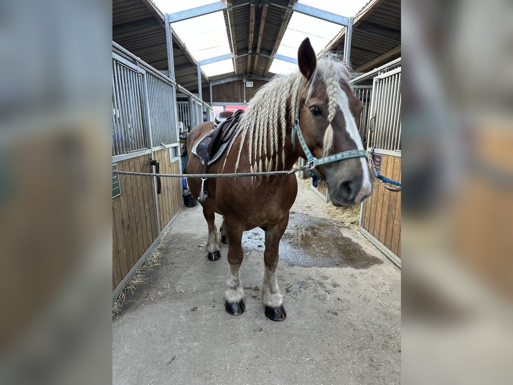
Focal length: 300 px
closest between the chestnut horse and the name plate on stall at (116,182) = the chestnut horse
